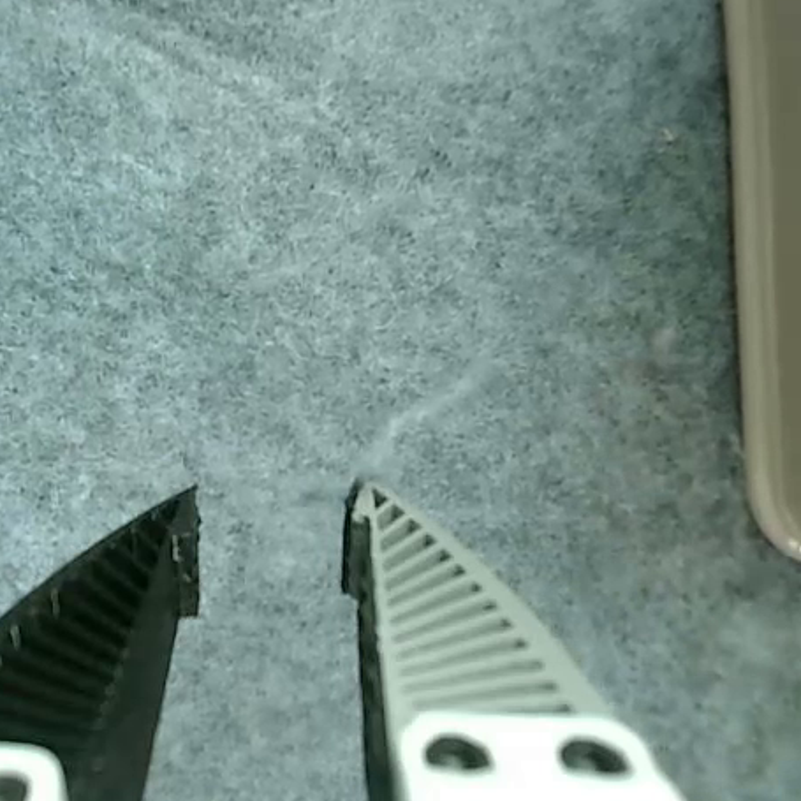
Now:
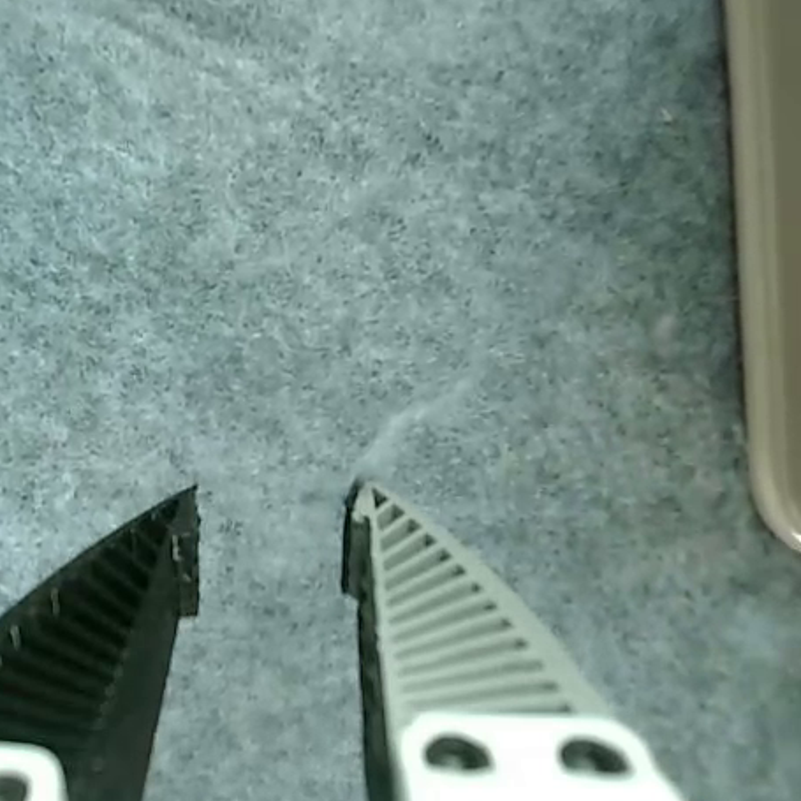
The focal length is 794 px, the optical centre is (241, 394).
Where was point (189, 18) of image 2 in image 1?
[207, 36]
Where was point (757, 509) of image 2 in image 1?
[753, 516]
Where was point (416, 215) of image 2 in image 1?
[425, 229]
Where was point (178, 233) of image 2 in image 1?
[194, 243]
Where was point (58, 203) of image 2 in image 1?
[78, 213]
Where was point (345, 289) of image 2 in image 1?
[355, 299]
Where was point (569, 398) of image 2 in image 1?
[571, 407]
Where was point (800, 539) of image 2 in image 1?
[793, 546]
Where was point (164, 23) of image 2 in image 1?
[183, 41]
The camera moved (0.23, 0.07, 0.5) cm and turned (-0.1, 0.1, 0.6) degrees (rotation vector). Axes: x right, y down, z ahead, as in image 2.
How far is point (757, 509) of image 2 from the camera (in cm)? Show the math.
Same point in image 1: (753, 516)
Lens distortion: small
Corrected for the turn = (753, 516) rotated by (0.1, -0.1, -0.6) degrees = (752, 509)
Shift in x = 752 - 757 = -5 px, too small to triangulate
Depth ≈ 15.6 cm
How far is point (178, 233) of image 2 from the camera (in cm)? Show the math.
Same point in image 1: (194, 243)
Lens distortion: small
Corrected for the turn = (194, 243) rotated by (0.1, -0.1, -0.6) degrees = (191, 242)
Shift in x = 191 - 178 = 13 px
Pixels from centre = 191 - 241 = -50 px
Depth = (focal length · move right - pixels from centre · move ahead) / shift = (794 · 0.23 - (-50) · 0.5) / 13 = (182.62 - (-25)) / 13 = 207.62 / 13 = 16.0 cm
